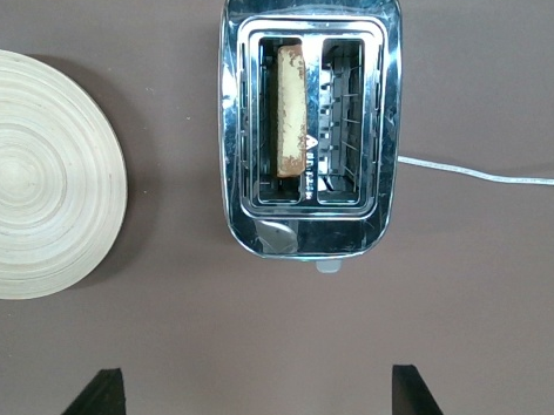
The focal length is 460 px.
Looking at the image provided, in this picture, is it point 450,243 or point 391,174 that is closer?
point 391,174

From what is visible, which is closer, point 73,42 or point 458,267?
point 73,42

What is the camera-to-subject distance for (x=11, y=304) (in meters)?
0.62

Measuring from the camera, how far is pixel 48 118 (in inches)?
21.57

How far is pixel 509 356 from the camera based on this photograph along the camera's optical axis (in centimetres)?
63.1

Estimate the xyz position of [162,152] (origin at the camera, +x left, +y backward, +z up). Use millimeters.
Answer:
(144, -576, 69)

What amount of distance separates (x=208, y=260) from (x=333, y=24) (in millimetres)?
351

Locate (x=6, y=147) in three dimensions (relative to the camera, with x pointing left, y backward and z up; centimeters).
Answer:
(32.9, -55.7, 7.4)

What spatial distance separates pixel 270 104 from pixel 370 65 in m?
0.09

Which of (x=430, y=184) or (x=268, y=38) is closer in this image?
(x=268, y=38)

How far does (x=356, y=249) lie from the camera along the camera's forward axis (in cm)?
41.2

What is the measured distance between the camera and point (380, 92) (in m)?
0.38

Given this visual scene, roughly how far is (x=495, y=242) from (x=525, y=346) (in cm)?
16.5

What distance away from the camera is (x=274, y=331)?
62.5 centimetres

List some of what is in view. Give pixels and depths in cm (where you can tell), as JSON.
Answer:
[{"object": "toaster", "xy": [310, 115]}, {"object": "plate", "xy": [12, 172], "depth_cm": 55.3}]

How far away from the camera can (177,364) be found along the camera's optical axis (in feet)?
2.09

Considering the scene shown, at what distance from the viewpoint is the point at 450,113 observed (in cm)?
55.9

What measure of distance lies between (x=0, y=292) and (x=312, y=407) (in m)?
0.45
